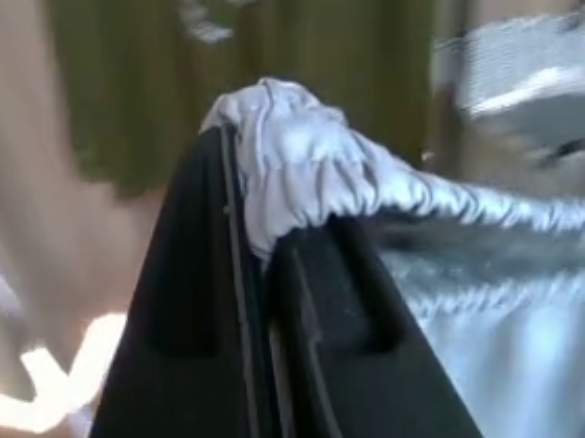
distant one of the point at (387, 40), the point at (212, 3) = The point at (212, 3)
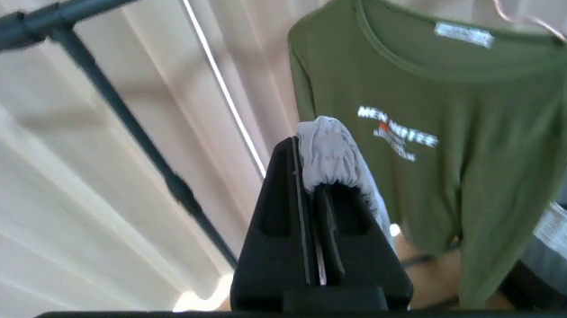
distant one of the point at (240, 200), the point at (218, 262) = The point at (218, 262)
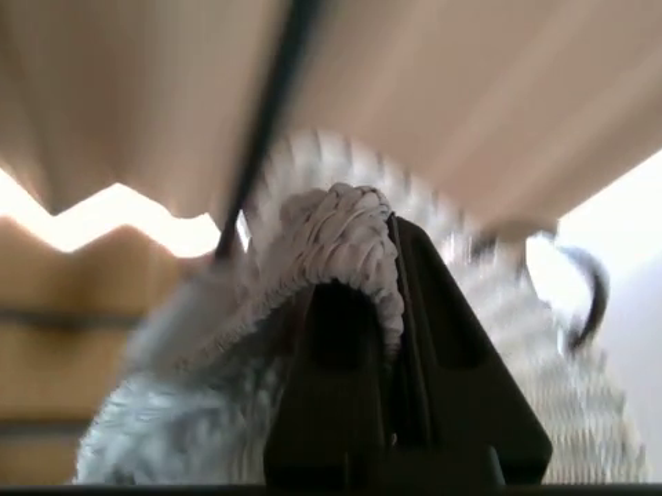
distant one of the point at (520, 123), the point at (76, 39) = The point at (520, 123)
